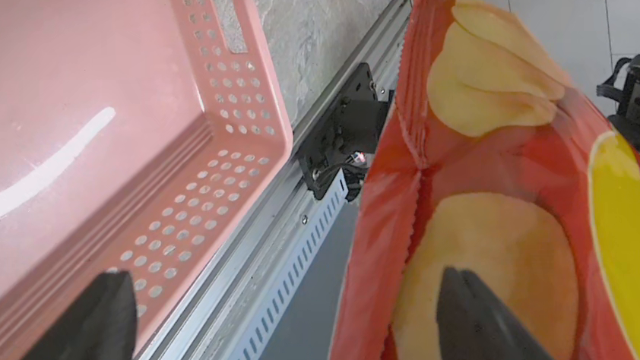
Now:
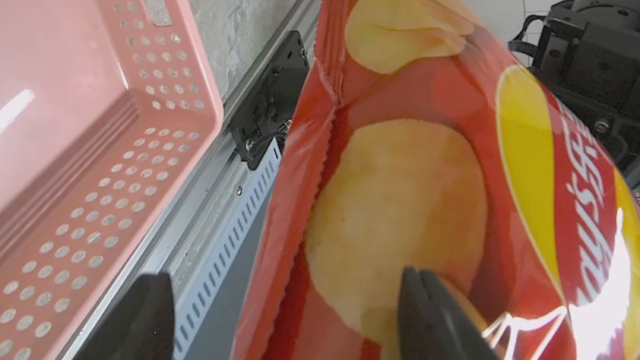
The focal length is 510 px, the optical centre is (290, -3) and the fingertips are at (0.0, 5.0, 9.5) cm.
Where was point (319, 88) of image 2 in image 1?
[399, 142]
